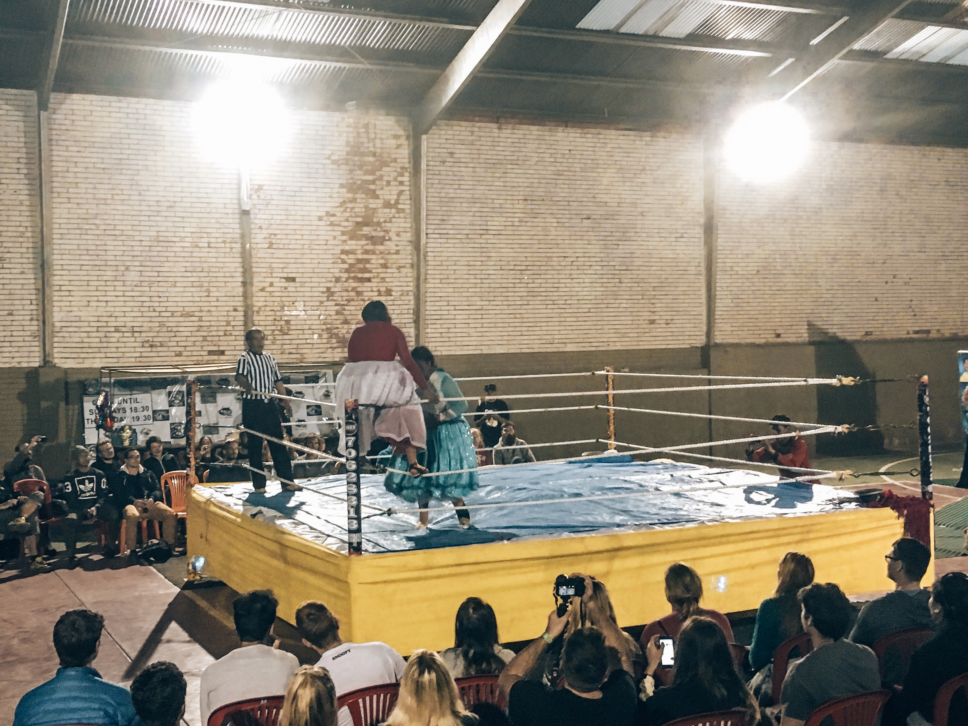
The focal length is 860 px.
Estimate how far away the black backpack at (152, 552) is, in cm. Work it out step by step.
Edge pixels: (136, 551), (172, 551)
Actual span ≈ 34.1 cm
Apparent span = 172 − 136 = 36 px
Distance = focal length × actual span ÷ apparent span = 860 × 34.1 ÷ 36 = 814.6 cm
